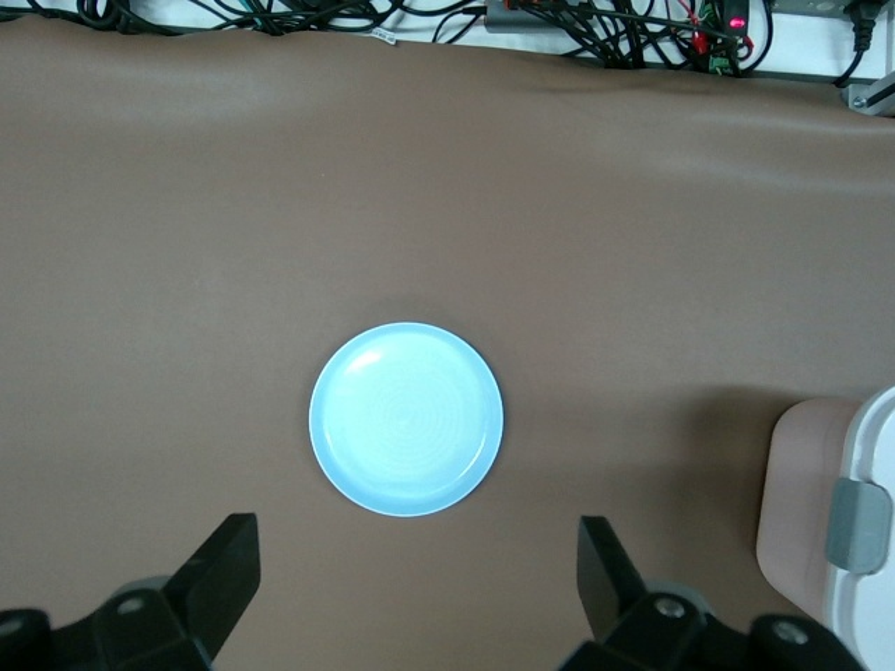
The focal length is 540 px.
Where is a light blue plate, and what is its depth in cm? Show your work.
Position in the image: (406, 401)
Opposite edges: (309, 419), (502, 419)
Span in the image = 502 - 309 = 193 px
Actual span: about 18.6 cm
Depth = focal length * actual span / span in the image = 540 * 18.6 / 193 = 52.0 cm
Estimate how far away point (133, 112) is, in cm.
54.2
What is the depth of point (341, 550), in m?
0.530
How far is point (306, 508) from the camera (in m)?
0.531
